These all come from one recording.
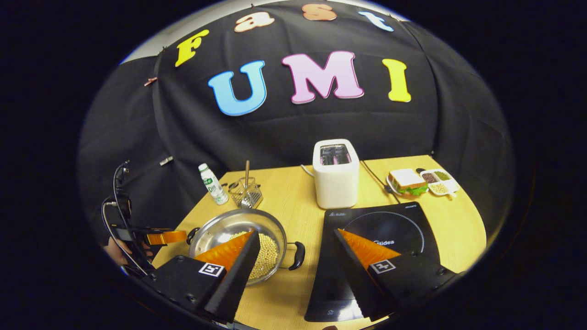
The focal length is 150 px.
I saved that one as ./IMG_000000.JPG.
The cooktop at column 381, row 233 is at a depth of 262 millimeters.
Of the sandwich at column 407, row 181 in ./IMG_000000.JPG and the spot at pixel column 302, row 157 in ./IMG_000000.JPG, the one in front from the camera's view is the sandwich at column 407, row 181 in ./IMG_000000.JPG.
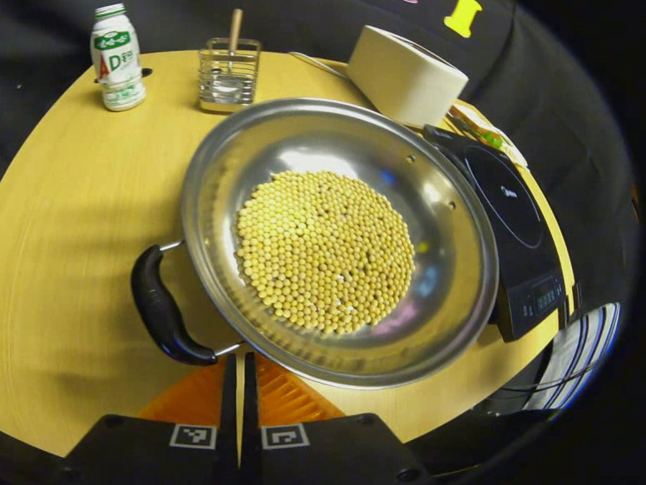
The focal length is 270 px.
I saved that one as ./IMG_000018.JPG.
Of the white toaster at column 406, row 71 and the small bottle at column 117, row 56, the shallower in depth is the small bottle.
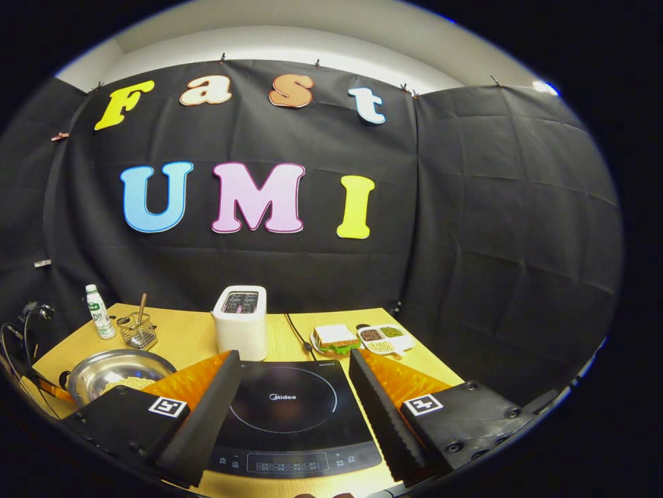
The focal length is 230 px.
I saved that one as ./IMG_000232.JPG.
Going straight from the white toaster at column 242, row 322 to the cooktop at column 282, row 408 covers 244 millimeters.
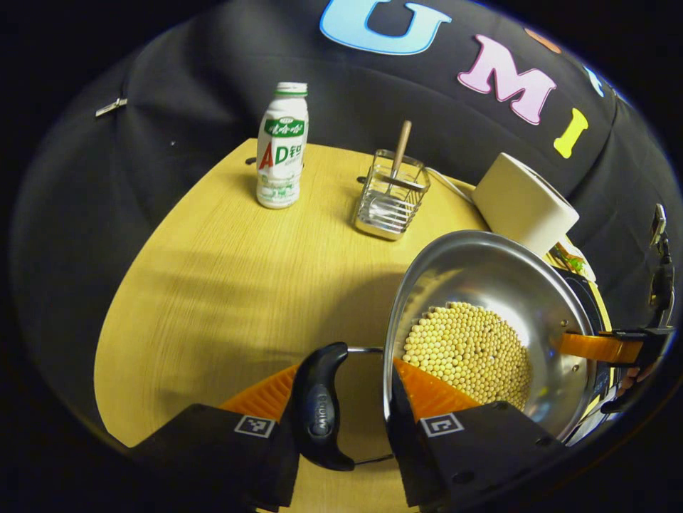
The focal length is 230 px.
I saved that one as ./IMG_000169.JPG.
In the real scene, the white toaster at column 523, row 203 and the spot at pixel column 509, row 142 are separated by 423 millimeters, point to point.
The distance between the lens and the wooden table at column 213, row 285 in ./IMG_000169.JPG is 207 millimeters.
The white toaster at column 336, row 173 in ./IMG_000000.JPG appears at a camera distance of 376 millimeters.
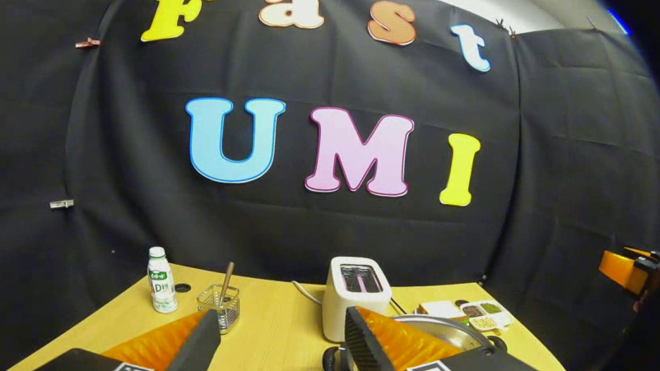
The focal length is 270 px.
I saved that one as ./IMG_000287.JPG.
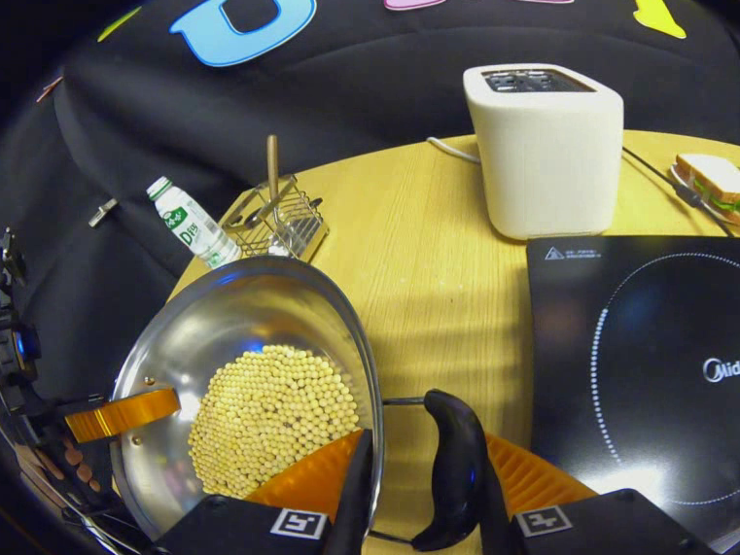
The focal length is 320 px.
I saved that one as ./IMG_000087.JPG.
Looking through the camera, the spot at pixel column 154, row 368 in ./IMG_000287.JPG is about 61 millimeters away.
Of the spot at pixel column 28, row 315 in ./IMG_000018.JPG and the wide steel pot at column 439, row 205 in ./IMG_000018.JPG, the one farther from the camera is the wide steel pot at column 439, row 205 in ./IMG_000018.JPG.
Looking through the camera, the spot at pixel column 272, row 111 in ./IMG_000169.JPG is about 206 millimeters away.
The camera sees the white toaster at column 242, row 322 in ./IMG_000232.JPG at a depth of 457 millimeters.
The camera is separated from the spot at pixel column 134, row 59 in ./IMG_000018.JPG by 203 millimeters.
